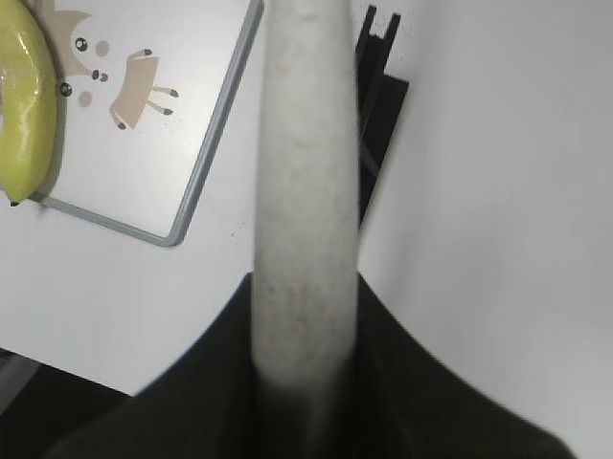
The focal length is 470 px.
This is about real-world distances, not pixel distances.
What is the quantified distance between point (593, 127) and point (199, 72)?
12.58 inches

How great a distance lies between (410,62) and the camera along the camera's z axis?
38.1 centimetres

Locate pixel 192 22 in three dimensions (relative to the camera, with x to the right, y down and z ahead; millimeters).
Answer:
(-92, -152, 379)

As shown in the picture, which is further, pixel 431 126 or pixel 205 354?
pixel 431 126

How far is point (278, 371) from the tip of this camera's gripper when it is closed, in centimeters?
4.1

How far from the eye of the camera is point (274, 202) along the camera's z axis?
0.260ft

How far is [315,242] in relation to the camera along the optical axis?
0.256 ft

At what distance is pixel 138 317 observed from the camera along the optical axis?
39.1cm

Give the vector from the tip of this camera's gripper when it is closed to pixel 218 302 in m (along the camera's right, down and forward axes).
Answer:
(-0.073, 0.050, 0.270)

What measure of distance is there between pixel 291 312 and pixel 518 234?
35.3cm

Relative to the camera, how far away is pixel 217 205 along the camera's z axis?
0.389 meters

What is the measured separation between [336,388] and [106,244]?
35.2cm

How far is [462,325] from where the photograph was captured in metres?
0.389

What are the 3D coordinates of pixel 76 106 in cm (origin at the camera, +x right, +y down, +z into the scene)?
(-18.7, -8.5, 38.2)

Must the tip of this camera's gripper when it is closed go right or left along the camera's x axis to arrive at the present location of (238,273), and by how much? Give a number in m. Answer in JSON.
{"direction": "left", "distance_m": 0.057}

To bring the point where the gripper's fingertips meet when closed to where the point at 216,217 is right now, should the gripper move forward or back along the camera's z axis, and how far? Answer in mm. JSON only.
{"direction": "forward", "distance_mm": 268}

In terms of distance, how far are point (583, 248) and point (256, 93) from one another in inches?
11.63

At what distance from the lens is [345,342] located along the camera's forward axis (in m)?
0.083

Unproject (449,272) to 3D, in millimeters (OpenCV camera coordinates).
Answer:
(116, 50, 388)

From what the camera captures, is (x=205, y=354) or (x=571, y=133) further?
(x=571, y=133)

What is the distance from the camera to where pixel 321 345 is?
0.262ft

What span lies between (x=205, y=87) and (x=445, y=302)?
0.263 meters

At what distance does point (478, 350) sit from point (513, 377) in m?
0.037

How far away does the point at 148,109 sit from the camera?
38.1cm
